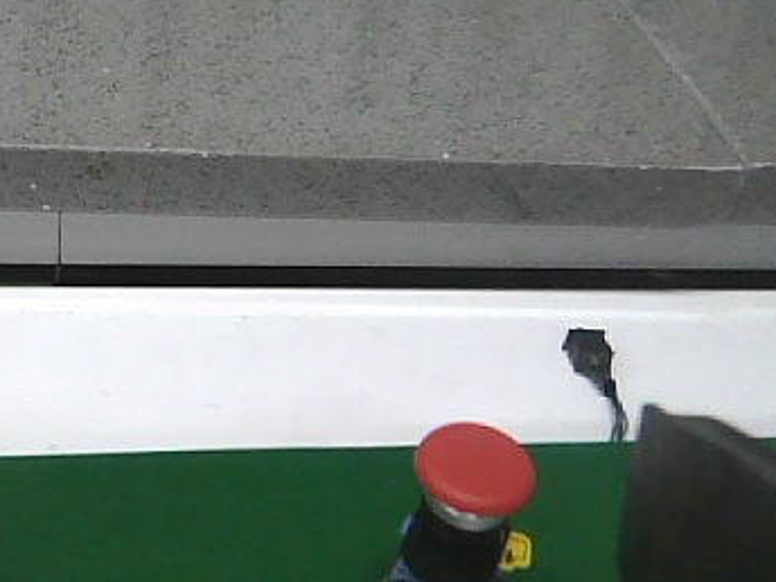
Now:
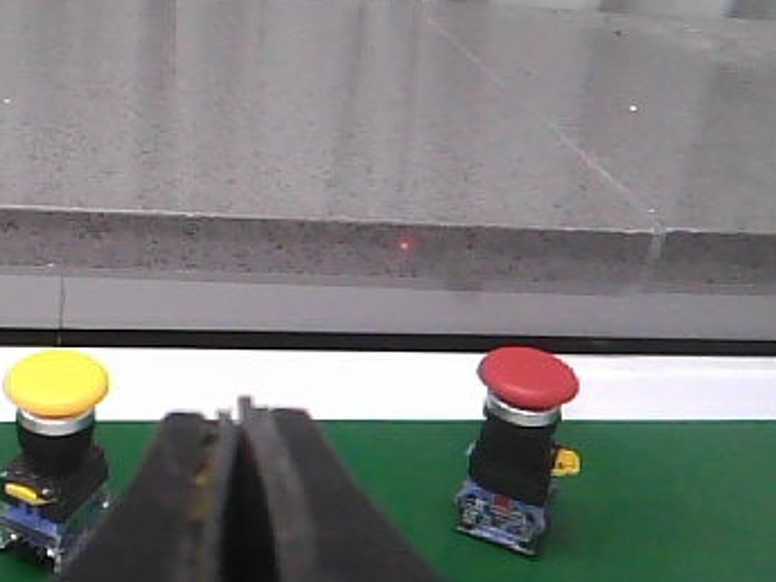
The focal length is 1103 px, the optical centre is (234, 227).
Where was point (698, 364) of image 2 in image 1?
[770, 305]
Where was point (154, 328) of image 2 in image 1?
[164, 266]
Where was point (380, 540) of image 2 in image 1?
on the gripper
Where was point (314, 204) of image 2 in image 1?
[349, 134]
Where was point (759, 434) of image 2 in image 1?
out of view
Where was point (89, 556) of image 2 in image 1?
on the gripper
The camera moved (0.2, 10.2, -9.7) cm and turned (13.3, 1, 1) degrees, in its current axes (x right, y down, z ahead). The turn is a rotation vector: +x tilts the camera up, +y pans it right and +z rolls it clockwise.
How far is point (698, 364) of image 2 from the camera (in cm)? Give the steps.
Same point in image 1: (770, 305)
Lens distortion: small
Without the rotation = (770, 305) rotated by (-13.3, -1, -1) degrees = (773, 560)
Disparity in y = 560 − 364 = 196 px
Pixels from centre = 560 − 227 = 333 px
Depth = (focal length × move down − pixels from centre × move ahead) / disparity = (1103 × 10.2 − 333 × (-9.7)) / 196 = (11250.6 − (-3230.1)) / 196 = 14480.7 / 196 = 73.9 cm
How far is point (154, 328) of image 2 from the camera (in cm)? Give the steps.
Same point in image 1: (164, 266)
Lens distortion: small
Without the rotation = (164, 266) rotated by (-13.3, -1, -1) degrees = (145, 531)
Disparity in y = 531 − 328 = 203 px
Pixels from centre = 531 − 227 = 304 px
Depth = (focal length × move down − pixels from centre × move ahead) / disparity = (1103 × 10.2 − 304 × (-9.7)) / 203 = (11250.6 − (-2948.8)) / 203 = 14199.4 / 203 = 69.9 cm
